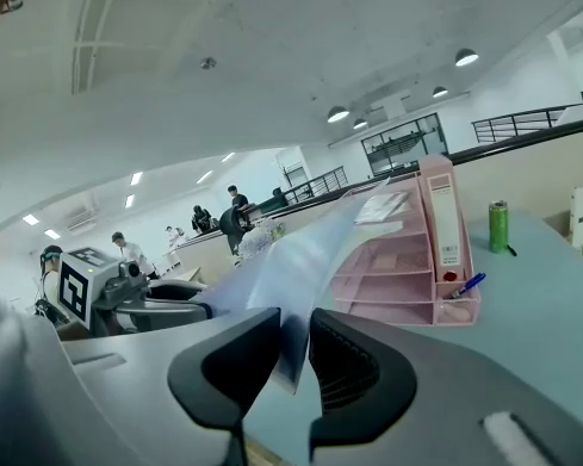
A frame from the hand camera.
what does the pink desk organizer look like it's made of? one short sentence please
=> it looks like it's made of plastic.
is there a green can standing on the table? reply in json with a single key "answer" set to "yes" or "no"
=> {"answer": "yes"}
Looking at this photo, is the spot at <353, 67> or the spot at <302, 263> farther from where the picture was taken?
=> the spot at <353, 67>
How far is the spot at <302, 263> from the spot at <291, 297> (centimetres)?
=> roughly 2 centimetres
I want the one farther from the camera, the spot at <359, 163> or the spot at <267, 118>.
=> the spot at <359, 163>
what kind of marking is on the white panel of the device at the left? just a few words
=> black and white square marker
